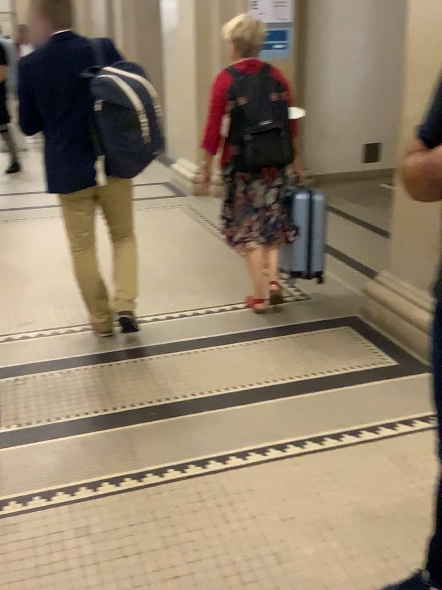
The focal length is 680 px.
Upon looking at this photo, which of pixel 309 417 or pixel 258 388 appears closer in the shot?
pixel 309 417

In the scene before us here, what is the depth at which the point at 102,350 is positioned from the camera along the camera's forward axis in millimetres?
3446

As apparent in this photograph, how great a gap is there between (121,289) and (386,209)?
194cm

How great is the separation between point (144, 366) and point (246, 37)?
1.75m

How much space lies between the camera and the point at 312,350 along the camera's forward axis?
3.46 metres

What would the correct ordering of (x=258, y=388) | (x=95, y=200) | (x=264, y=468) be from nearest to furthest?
1. (x=264, y=468)
2. (x=258, y=388)
3. (x=95, y=200)

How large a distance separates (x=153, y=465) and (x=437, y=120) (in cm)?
164

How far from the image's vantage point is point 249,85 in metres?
3.41

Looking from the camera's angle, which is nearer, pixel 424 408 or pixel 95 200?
pixel 424 408

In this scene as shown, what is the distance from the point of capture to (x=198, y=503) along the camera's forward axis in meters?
2.34

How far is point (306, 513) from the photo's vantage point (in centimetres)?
229

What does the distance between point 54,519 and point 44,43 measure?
2.11m

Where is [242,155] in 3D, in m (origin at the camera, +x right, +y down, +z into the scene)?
(0.11, -0.71, 3.45)

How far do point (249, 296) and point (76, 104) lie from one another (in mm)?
1523

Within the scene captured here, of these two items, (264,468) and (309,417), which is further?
(309,417)

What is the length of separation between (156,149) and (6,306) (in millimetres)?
1464

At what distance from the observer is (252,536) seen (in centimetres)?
219

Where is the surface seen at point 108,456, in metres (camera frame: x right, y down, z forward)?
(-0.43, 0.61, 2.60)

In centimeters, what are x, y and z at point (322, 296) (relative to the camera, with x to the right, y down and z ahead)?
(61, 1, 412)

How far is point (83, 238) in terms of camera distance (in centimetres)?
345

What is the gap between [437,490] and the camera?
177cm

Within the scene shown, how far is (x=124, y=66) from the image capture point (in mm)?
3053

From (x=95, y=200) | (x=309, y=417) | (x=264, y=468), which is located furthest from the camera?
(x=95, y=200)
